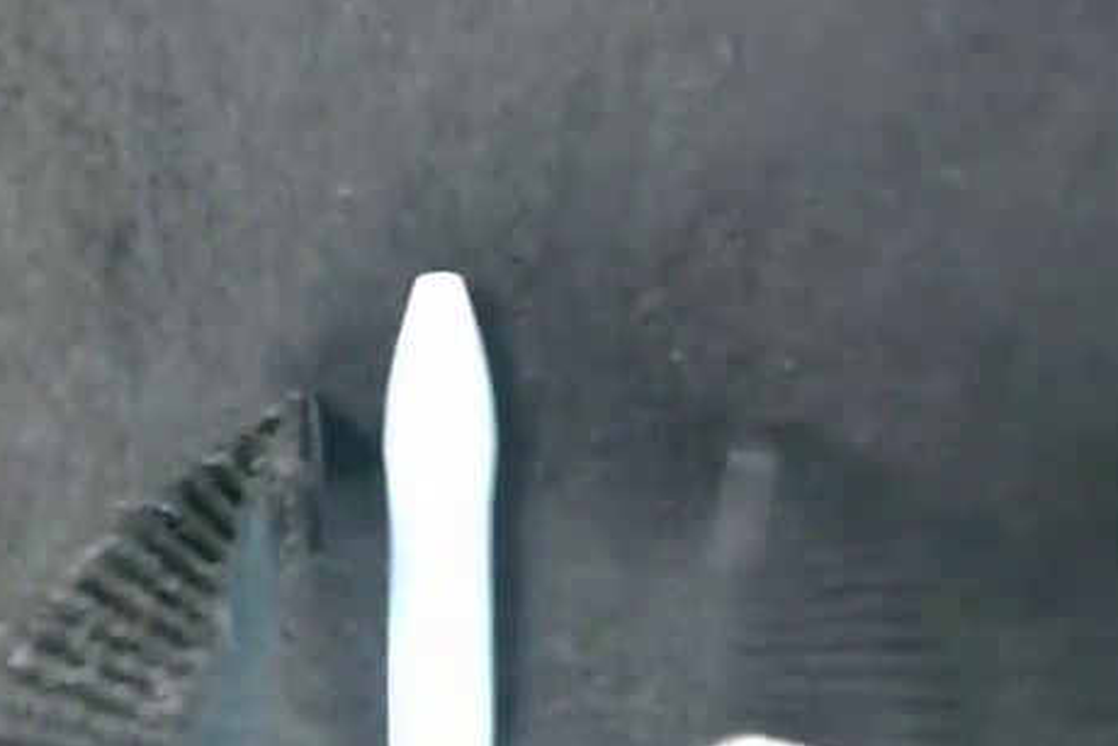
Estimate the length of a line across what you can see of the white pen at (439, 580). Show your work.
Real size: about 1.1 cm
Edges: (387, 580), (492, 580)
Size in pixels = 492 - 387 = 105 px
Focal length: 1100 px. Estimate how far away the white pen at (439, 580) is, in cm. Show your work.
Depth = focal length * real size / size in pixels = 1100 * 1.1 / 105 = 11.5 cm
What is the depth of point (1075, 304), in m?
0.116
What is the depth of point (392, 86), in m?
0.112
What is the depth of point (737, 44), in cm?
11.0
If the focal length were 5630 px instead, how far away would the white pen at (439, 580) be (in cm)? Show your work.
Depth = focal length * real size / size in pixels = 5630 * 1.1 / 105 = 59.0 cm
